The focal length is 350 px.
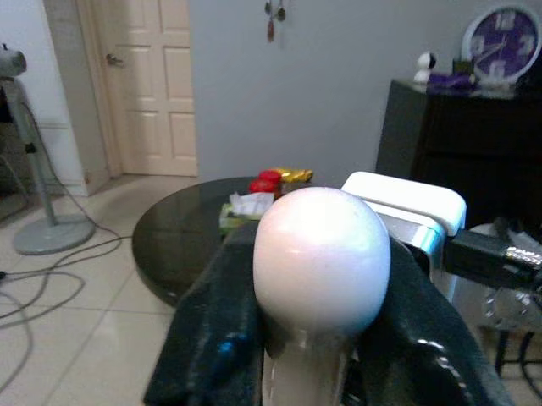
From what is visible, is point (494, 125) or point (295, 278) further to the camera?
point (494, 125)

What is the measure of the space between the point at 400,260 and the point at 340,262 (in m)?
0.019

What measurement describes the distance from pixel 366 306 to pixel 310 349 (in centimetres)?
1.6

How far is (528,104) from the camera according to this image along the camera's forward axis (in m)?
0.873

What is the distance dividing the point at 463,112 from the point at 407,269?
97.7cm

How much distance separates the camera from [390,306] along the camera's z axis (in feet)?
0.202

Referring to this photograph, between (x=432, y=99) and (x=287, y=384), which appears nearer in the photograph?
(x=287, y=384)

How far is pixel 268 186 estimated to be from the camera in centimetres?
114.6

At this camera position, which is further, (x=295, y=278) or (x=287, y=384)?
(x=287, y=384)

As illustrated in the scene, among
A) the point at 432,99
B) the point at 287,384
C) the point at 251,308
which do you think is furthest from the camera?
the point at 432,99

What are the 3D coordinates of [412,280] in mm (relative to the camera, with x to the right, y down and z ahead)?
(26, 15, 65)

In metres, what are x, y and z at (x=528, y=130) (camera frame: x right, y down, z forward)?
(0.669, -0.191, 0.894)

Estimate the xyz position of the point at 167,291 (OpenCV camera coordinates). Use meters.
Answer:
(-0.262, 0.219, 0.855)

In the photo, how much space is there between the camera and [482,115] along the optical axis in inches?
35.00

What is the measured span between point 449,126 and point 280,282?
98.5 cm

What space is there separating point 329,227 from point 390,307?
0.059ft

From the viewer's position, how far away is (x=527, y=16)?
109.1 centimetres

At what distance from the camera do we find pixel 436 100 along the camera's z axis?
0.885 meters

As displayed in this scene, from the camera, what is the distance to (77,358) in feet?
3.522

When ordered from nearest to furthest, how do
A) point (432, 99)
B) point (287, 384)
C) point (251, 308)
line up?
point (251, 308), point (287, 384), point (432, 99)

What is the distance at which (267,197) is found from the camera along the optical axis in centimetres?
110.0

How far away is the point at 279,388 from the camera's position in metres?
0.101
